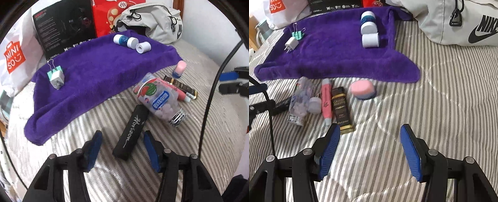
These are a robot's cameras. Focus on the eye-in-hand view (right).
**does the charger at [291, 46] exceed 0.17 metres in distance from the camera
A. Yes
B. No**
A

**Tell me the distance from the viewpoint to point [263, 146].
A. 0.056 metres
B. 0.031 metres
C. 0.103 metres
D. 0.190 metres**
D

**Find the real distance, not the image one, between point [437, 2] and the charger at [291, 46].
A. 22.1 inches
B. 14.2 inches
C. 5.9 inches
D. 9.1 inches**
B

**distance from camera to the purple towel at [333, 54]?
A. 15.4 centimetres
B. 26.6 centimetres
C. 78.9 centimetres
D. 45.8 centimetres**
B

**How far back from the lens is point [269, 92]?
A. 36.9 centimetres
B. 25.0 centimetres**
B

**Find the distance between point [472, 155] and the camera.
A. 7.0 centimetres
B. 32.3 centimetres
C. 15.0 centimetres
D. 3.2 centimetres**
C

